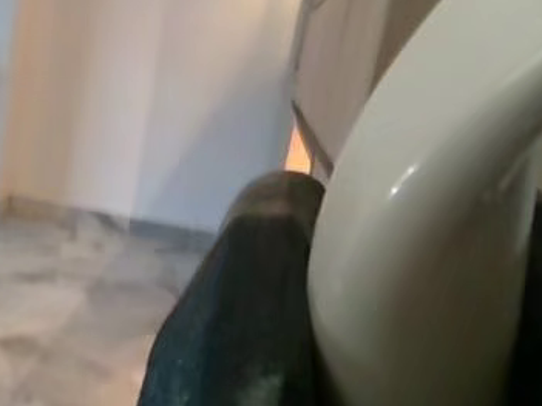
### From this vantage point, how far off is pixel (308, 328) in cm? Digits only.
6

### Determine whether pixel (295, 301) is located at a distance greater than 3 centimeters from the camera. (Y/N)
Y.

### What is the direct line distance between pixel (315, 346) and pixel (329, 250) in cm? Digits only.
1

### What distance is pixel (508, 295) from the camera at in cm? Digits only.
6

